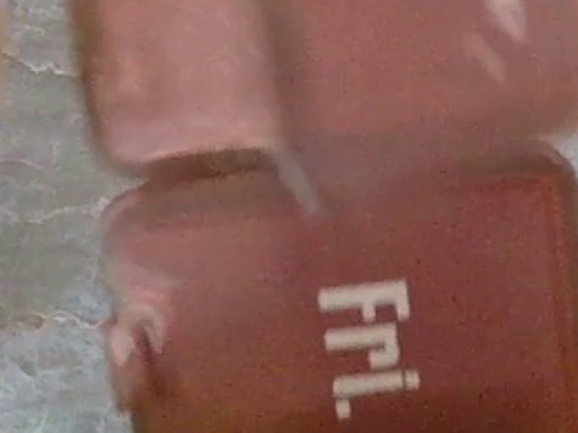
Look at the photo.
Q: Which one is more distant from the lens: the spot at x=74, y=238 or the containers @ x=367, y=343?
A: The spot at x=74, y=238.
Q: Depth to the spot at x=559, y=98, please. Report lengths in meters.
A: Around 0.064 meters.
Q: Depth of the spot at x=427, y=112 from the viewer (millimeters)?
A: Around 66 millimeters.
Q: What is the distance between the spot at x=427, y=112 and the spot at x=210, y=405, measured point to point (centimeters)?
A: Around 3.0 centimeters.
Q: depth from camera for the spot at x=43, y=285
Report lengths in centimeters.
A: Around 29.0 centimeters.
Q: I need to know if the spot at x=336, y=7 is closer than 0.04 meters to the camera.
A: No.
